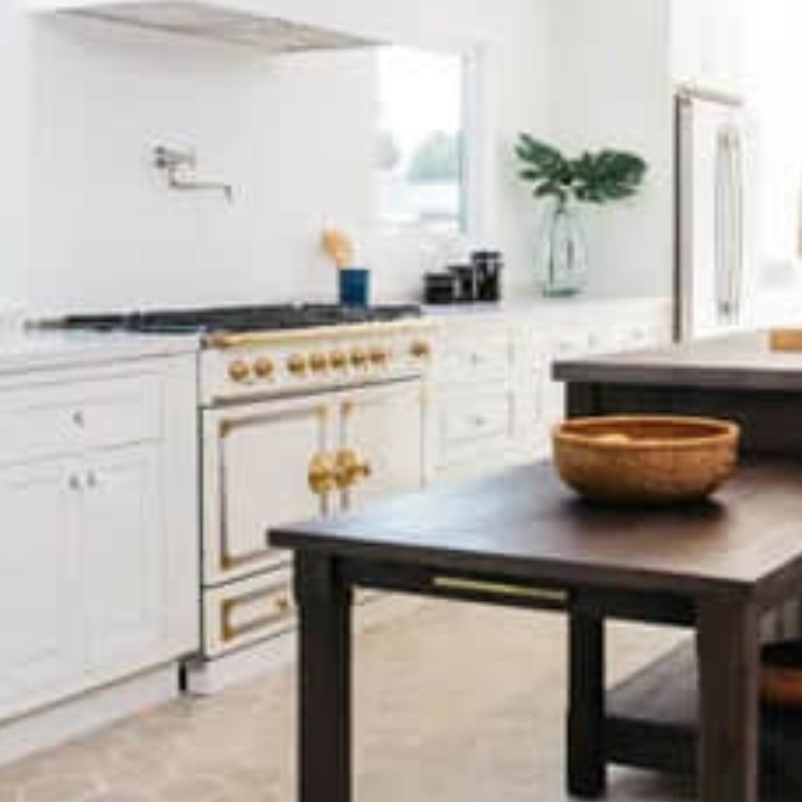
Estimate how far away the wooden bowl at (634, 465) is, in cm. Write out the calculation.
Opposite edges: (550, 456), (738, 456)
True size ≈ 29.6 cm
Size in the image = 738 - 550 = 188 px
Focal length ≈ 1560 px
Depth = focal length × true size / size in the image = 1560 × 29.6 / 188 = 245.6 cm
